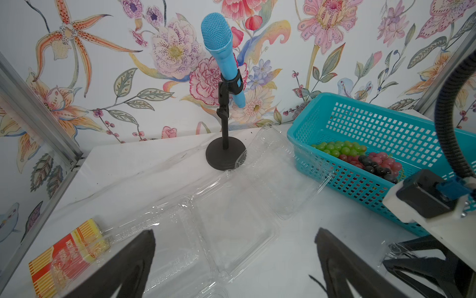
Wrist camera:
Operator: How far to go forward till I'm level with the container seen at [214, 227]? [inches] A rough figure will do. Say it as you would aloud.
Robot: six inches
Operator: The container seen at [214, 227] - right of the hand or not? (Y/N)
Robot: N
